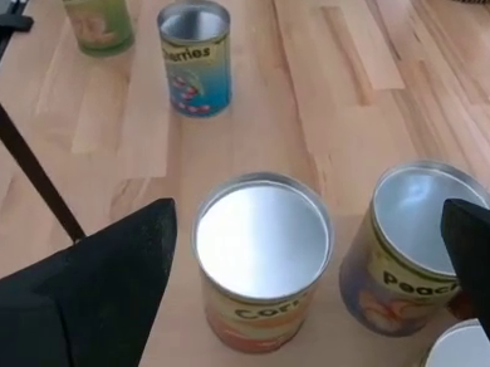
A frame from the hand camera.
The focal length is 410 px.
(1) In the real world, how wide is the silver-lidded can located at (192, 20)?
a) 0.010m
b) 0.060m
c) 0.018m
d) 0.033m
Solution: b
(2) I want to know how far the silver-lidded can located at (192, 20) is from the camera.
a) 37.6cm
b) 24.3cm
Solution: a
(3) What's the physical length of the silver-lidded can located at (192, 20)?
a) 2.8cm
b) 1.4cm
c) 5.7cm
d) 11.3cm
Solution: d
